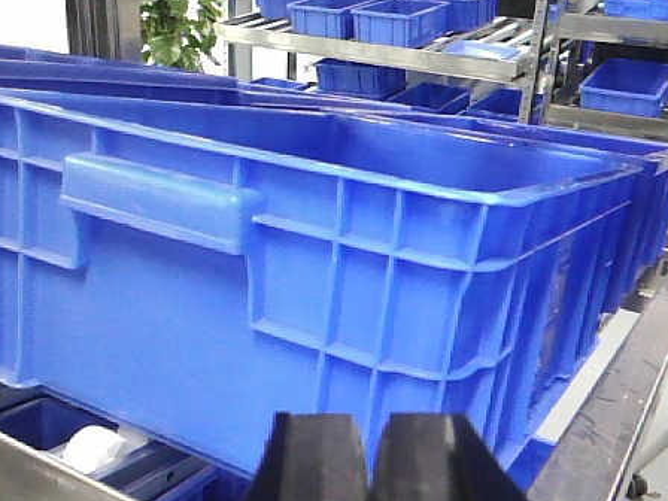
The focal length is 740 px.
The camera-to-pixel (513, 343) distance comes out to 0.358m.
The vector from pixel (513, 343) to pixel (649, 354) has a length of 0.305m.
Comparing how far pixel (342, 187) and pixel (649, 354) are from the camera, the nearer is pixel (342, 187).
